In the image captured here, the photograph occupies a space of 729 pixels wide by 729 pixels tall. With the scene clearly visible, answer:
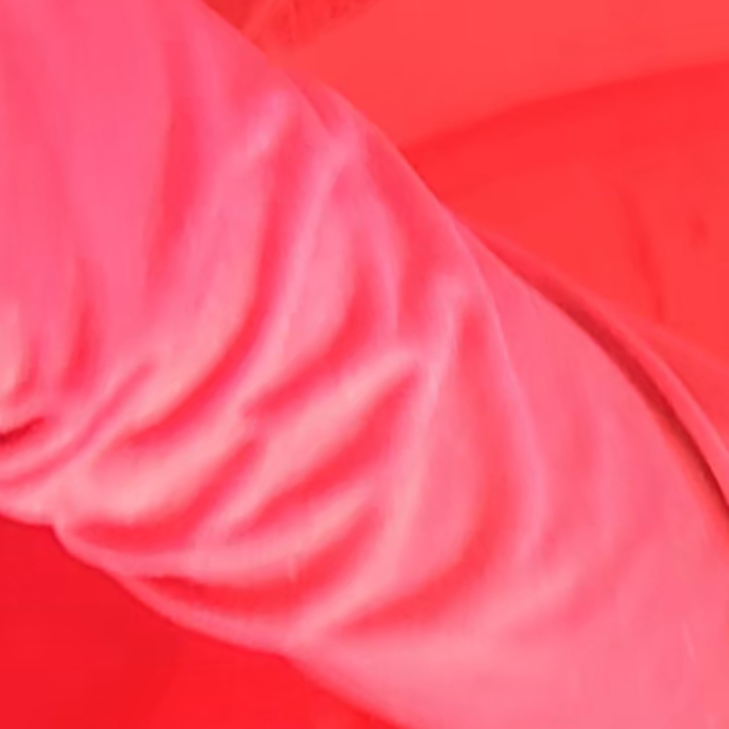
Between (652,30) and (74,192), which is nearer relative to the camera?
(74,192)

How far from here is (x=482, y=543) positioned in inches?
8.05

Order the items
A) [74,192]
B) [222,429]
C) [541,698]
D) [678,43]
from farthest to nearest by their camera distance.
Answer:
[678,43], [541,698], [222,429], [74,192]

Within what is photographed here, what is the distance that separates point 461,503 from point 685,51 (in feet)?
4.951

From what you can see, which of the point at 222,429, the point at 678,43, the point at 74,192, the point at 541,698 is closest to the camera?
the point at 74,192

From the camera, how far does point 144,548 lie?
21.2cm

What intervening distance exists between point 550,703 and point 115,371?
0.110 meters

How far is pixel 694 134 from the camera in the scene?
157.1cm

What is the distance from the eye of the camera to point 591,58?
1.566m

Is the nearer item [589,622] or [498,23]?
[589,622]

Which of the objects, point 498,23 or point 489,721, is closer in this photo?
point 489,721

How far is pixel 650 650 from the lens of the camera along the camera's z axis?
0.695ft

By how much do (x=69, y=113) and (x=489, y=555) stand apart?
111mm

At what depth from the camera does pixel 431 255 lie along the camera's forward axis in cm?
20.7

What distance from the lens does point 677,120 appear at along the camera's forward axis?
1.569 m

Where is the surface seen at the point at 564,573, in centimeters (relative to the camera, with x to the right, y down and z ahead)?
(3.9, 4.0, 20.7)

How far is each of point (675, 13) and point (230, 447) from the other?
153.4cm

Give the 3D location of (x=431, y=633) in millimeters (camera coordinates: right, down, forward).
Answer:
(14, 50, 209)

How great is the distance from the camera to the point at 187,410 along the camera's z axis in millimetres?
189

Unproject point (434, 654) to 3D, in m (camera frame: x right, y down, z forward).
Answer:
(0.014, 0.055, 0.211)

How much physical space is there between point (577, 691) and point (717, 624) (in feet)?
0.104

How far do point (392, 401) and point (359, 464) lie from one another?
13mm

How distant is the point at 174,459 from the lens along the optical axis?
195 mm
